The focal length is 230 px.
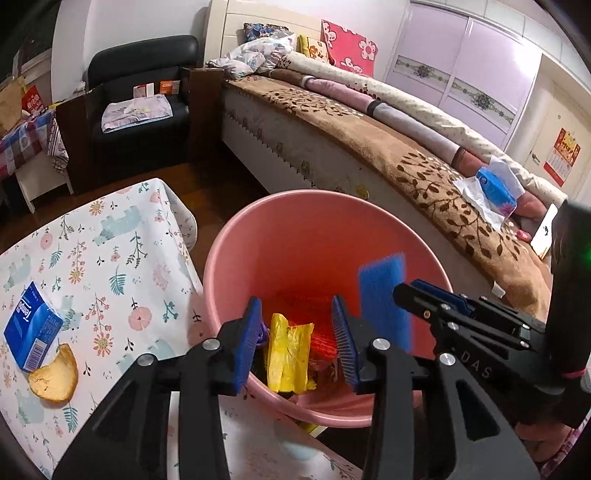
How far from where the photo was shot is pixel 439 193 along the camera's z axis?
39.0 centimetres

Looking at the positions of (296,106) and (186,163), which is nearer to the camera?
(296,106)

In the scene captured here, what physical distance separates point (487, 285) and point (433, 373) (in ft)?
1.326

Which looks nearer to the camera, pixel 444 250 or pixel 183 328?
pixel 183 328

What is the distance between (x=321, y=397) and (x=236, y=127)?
3.589 ft

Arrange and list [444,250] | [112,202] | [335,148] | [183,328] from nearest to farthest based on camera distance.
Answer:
[183,328]
[112,202]
[444,250]
[335,148]

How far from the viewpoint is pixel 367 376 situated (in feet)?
0.211

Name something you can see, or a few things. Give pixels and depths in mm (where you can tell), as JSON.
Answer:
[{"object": "pink bin", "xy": [236, 236], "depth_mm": 185}, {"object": "floral tablecloth", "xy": [122, 243], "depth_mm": 179}, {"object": "bed", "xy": [369, 147], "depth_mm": 479}, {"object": "blue tissue pack", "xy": [31, 326]}, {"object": "yellow wrapper", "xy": [288, 354], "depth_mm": 230}]

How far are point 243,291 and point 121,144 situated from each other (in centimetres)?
107.6

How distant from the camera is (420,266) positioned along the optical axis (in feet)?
0.715

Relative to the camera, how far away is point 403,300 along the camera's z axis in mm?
147

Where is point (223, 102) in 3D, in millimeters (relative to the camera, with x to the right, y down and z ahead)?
(-383, -744, 993)

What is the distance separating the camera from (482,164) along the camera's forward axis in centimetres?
45.4

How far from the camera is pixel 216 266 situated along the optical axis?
0.152 m

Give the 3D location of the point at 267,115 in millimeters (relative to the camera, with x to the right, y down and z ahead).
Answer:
(-105, -476, 742)

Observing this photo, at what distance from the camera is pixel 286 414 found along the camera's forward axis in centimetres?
10.0

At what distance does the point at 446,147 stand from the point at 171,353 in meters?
0.752

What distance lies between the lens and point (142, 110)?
765 mm
